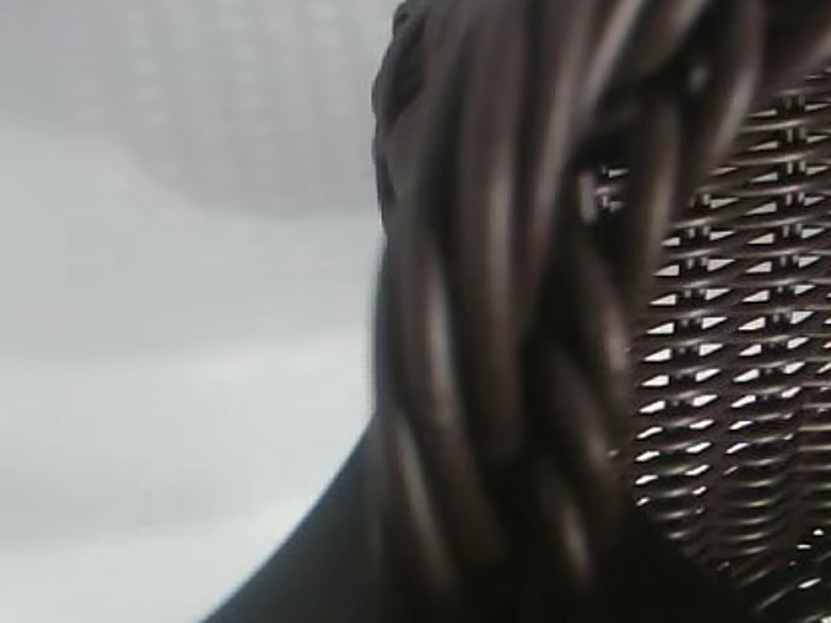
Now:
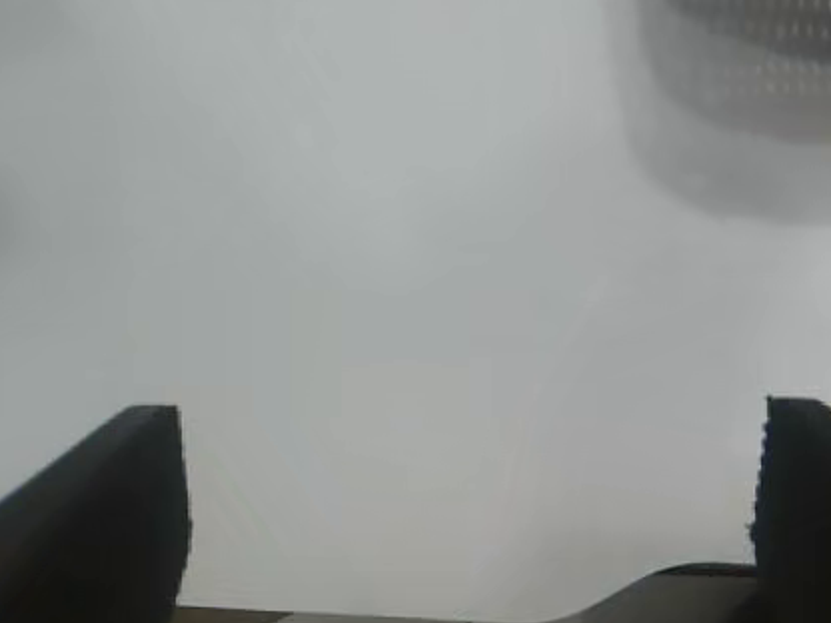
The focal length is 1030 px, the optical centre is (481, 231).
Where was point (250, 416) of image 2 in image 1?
out of view
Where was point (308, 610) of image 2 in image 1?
out of view
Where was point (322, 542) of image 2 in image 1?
out of view
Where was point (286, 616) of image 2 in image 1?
out of view
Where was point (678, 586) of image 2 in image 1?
out of view
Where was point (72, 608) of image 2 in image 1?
on the gripper
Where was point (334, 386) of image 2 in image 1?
out of view
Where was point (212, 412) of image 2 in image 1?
out of view
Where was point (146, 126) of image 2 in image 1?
out of view
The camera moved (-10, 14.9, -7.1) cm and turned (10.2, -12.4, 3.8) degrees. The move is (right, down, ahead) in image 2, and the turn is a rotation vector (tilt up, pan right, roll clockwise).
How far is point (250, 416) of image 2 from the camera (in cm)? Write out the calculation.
Match in image 1: out of view, so can't triangulate
Depth ≈ 32.8 cm
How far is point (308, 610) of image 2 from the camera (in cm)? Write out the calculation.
Match in image 1: out of view, so can't triangulate
Depth ≈ 32.9 cm
